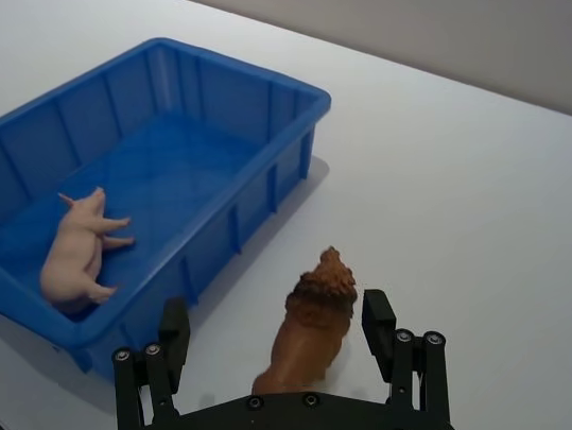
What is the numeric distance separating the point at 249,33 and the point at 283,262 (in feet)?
1.207

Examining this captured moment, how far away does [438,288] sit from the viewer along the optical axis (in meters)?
0.285

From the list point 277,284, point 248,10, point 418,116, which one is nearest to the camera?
point 277,284

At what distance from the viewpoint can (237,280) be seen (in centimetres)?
27.7

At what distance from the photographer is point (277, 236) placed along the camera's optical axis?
1.003ft

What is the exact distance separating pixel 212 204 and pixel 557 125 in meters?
0.373

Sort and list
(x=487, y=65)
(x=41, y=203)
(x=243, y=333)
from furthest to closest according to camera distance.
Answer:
(x=487, y=65) → (x=41, y=203) → (x=243, y=333)

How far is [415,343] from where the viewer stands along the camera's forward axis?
153 mm

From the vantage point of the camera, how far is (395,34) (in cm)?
48.9

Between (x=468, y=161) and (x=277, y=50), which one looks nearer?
(x=468, y=161)

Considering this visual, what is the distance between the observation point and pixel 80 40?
0.499 meters

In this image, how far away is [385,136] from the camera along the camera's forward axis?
397 millimetres

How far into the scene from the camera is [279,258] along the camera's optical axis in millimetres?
293

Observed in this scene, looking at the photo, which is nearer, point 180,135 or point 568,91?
point 180,135

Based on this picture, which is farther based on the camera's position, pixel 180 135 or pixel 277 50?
pixel 277 50

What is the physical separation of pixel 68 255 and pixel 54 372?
6.5cm

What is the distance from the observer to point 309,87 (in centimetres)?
31.7

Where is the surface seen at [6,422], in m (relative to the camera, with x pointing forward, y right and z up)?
(0.210, -0.144, -0.107)

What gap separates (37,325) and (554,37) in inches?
19.21

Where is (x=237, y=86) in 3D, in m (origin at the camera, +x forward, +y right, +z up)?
(0.344, -0.041, 0.107)

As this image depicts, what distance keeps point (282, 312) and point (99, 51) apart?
40.6 centimetres

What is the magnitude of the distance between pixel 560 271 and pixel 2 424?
0.354 meters

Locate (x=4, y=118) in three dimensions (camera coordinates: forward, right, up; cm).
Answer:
(26.8, -19.0, 6.5)
